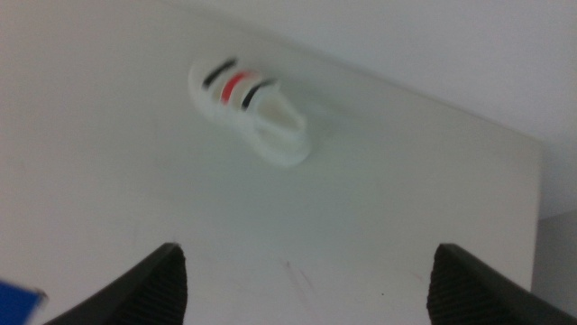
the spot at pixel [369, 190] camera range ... 15.3 in
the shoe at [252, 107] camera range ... 13.2 in
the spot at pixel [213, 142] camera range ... 14.8 in
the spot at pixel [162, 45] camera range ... 16.0 in
